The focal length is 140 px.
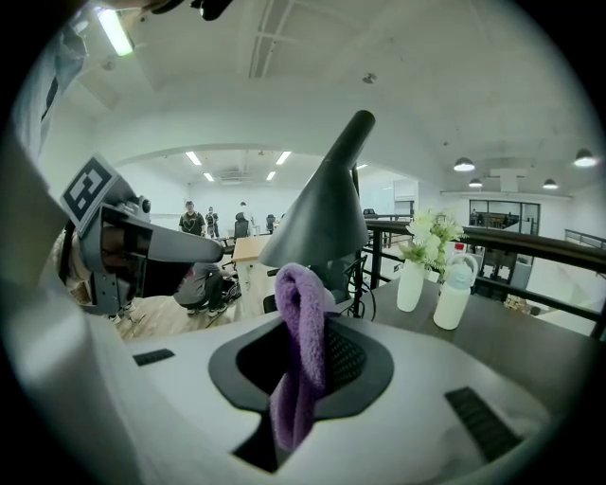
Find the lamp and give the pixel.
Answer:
[328,214]

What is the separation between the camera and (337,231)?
14.4 centimetres

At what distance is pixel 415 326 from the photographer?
1.027 feet

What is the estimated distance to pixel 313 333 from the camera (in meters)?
0.071

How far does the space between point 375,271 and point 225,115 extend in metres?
2.655

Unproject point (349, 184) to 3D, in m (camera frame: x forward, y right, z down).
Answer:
(0.175, 0.060, -0.072)

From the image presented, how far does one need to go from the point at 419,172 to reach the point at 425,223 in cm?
490.2

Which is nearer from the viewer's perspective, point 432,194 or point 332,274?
point 332,274

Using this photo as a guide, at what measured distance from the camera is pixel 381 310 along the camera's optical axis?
16.33 inches

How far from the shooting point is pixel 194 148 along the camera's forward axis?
150.2 centimetres

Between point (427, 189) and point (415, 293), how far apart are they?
5.965 m

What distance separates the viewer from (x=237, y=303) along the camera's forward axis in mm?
1652

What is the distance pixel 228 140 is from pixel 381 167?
3.172 m

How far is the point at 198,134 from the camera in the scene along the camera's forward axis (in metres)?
1.426

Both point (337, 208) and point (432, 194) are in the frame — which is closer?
point (337, 208)

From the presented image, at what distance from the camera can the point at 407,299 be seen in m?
0.377

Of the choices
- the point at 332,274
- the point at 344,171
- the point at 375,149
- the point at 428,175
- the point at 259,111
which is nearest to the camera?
the point at 344,171

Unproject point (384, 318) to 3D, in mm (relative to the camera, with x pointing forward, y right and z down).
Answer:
(372, 251, 248)

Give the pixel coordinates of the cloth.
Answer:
[300, 322]
